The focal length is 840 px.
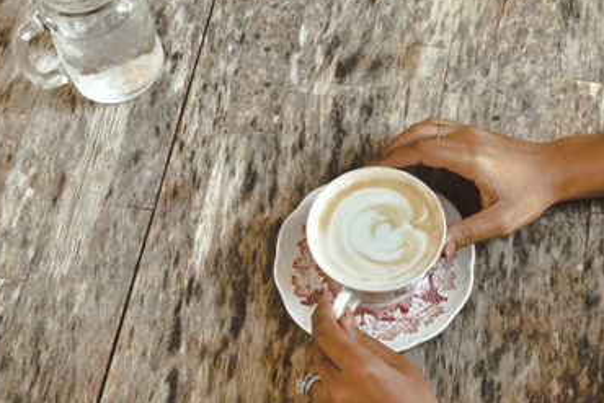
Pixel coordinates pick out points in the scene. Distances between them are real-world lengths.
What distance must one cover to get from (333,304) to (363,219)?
10 cm

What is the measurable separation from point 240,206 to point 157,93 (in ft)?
0.61

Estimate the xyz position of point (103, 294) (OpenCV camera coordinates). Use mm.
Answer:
(-210, 99, 910)

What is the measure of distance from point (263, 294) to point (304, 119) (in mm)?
221

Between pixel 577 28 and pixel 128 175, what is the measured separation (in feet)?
1.88

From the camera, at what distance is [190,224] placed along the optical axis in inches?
37.1

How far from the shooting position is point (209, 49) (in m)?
1.05

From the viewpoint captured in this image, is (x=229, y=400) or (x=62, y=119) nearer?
(x=229, y=400)

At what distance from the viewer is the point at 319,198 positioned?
888 millimetres

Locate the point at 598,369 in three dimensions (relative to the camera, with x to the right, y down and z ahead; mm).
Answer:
(302, 172, 832)

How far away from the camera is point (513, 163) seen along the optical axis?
90cm

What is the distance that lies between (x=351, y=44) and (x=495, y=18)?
0.18 metres

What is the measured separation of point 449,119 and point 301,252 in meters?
0.23

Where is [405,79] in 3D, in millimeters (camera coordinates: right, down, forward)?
(126, -149, 1007)

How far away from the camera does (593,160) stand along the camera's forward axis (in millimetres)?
902

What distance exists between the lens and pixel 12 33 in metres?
1.06

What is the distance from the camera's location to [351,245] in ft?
2.89

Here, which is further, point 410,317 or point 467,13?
point 467,13

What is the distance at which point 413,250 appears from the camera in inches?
34.3

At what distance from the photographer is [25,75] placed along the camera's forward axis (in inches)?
40.5
